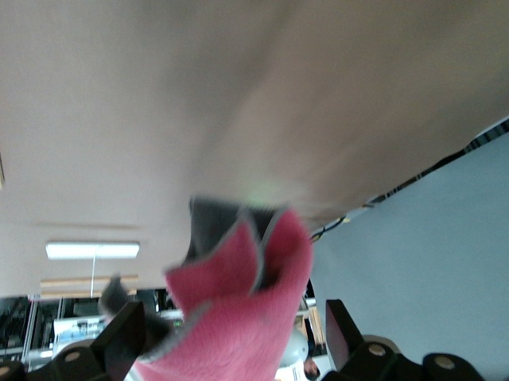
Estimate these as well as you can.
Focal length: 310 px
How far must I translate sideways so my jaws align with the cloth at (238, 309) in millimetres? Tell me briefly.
About 2 mm to the right.
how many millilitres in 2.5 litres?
2500 ml
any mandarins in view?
No, none visible
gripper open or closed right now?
It's open, with the two fingers well apart.
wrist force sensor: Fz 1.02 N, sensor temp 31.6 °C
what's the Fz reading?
1.02 N
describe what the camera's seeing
A pink and grey cloth rises between two black gripper fingers, with a pale ceiling, a lit light fixture and a cluttered room behind.
